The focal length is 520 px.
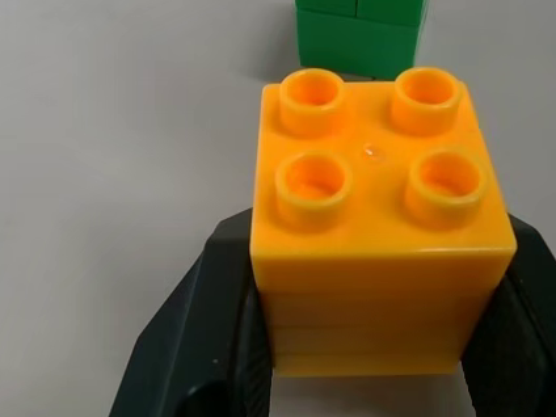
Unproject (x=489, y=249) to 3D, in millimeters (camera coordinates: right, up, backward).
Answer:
(26, -5, -62)

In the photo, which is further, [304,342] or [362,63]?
[362,63]

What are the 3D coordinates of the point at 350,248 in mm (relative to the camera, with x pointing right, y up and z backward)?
(9, -5, -63)

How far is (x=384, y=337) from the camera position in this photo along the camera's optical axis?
0.078 meters

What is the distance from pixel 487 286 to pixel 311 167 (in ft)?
0.092

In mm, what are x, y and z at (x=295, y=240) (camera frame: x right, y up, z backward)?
(2, -4, -65)

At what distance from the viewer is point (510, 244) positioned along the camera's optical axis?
0.205 ft

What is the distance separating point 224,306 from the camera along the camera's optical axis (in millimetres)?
63

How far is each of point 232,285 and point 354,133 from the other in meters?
0.029

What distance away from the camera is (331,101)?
0.075 metres

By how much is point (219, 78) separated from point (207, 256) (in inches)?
3.25

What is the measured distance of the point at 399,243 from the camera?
0.064 meters

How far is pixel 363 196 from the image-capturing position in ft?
0.225

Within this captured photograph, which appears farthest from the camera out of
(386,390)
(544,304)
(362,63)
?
(362,63)

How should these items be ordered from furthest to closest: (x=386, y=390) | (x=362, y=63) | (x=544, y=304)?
(x=362, y=63)
(x=386, y=390)
(x=544, y=304)

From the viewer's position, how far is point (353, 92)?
0.082 metres

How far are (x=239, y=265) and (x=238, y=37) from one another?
0.102 metres

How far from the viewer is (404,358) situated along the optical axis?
0.274ft

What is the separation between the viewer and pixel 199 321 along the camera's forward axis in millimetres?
62

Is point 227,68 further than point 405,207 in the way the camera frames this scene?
Yes

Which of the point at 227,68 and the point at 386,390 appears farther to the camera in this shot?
the point at 227,68
